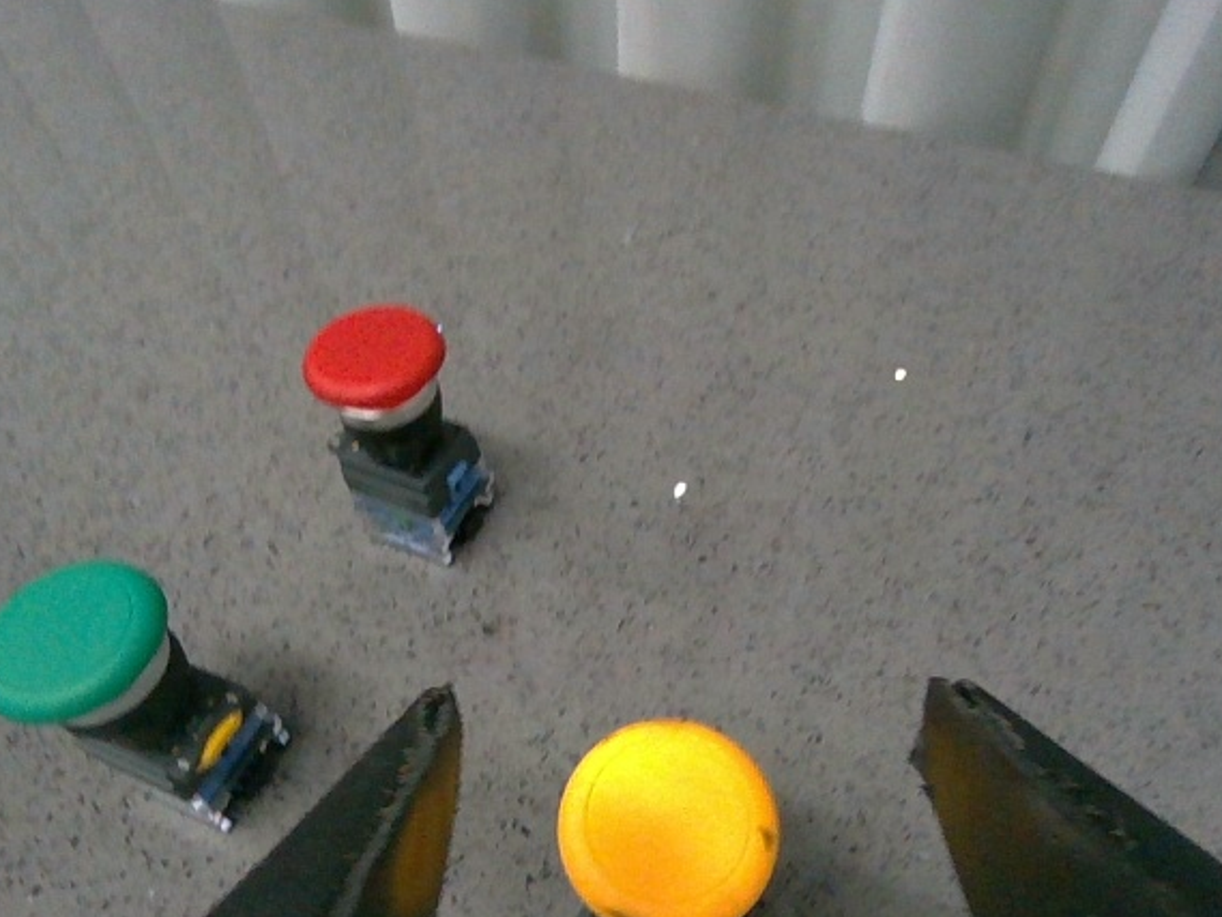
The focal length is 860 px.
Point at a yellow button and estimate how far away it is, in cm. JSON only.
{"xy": [668, 832], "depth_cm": 14.6}
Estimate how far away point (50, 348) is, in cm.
35.0
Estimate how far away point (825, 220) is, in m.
0.382
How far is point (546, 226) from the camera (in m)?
0.389
